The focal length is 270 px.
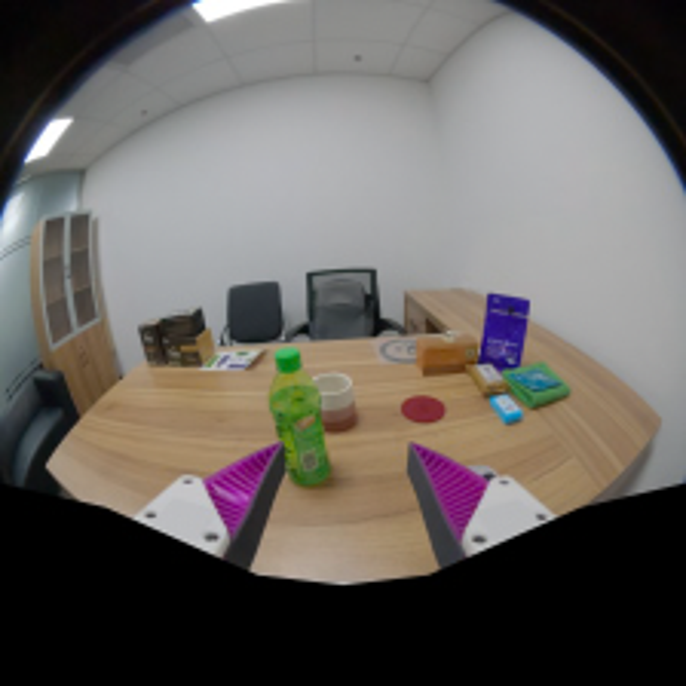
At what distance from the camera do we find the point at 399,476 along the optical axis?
0.348 meters

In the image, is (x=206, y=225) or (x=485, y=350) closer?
(x=485, y=350)

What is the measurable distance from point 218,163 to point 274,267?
96.6cm

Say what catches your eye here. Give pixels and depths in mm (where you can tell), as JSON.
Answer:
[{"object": "shelf", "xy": [78, 307]}, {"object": "green plastic bottle", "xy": [301, 424], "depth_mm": 297}, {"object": "purple upright card", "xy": [506, 323], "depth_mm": 575}, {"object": "wooden table", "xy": [185, 430], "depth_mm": 449}, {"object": "brown box", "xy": [445, 356], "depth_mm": 597}]

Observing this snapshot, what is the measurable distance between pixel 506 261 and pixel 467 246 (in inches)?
17.31

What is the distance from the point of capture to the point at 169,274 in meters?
1.755

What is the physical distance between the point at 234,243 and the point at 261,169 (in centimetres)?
57.9

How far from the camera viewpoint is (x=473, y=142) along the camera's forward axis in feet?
3.643

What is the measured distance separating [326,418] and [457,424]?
9.36 inches

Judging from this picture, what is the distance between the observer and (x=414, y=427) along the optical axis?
1.474 ft

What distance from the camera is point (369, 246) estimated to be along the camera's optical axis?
1.787m

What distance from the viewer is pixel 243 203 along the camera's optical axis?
162.6 cm

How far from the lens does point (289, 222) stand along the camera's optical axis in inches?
66.86

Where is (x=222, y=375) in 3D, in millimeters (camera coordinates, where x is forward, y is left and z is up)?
(670, 333, -91)

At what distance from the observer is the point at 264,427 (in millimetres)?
469

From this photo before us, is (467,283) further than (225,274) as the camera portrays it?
No

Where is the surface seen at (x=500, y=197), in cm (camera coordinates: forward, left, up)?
(105.2, -80.5, 74.3)

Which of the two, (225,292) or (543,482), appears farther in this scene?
(225,292)
